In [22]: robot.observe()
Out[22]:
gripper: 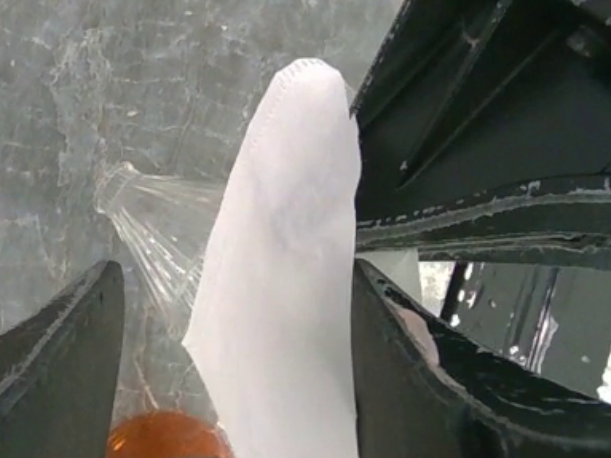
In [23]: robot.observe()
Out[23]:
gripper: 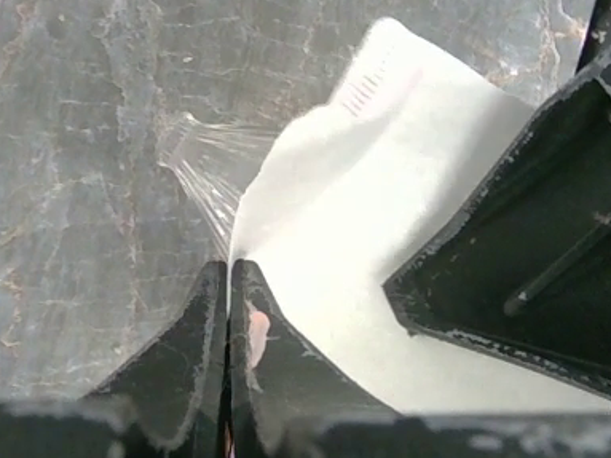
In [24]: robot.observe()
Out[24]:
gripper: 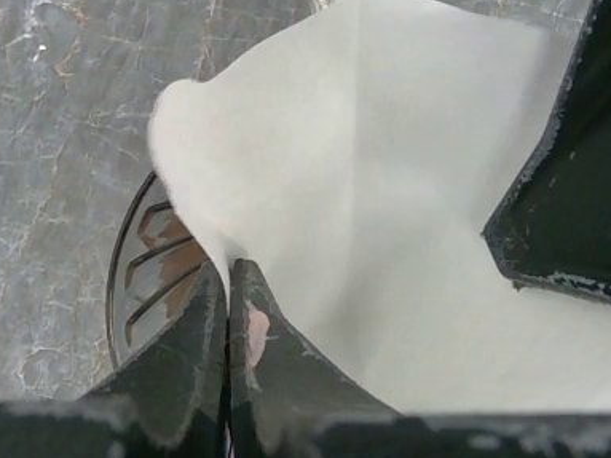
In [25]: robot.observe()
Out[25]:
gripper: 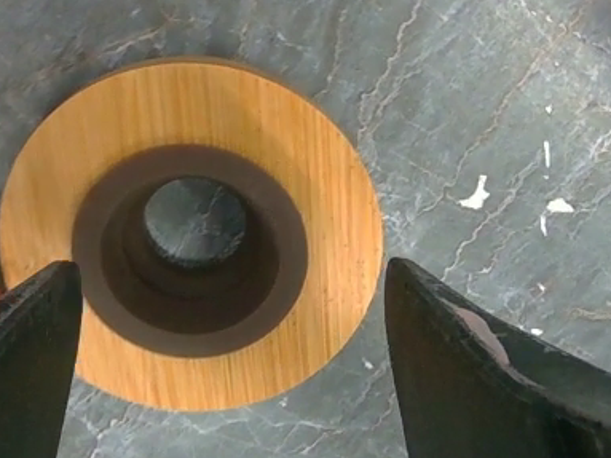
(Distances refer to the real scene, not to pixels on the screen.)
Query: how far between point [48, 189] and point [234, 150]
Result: ~47 millimetres
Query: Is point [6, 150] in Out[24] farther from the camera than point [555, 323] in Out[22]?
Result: nope
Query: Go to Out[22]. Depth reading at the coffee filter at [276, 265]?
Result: ~155 millimetres
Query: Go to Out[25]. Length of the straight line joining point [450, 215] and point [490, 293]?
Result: ~30 millimetres
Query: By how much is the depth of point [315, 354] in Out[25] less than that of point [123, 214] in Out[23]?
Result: 187 millimetres
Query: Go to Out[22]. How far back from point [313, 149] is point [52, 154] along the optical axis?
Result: ~235 millimetres
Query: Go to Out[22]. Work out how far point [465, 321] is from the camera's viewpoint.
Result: ~454 millimetres
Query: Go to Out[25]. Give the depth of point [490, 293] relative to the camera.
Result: ~219 millimetres
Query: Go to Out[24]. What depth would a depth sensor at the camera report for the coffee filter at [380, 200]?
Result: ~157 millimetres
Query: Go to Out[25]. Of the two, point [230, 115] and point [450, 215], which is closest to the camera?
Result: point [230, 115]
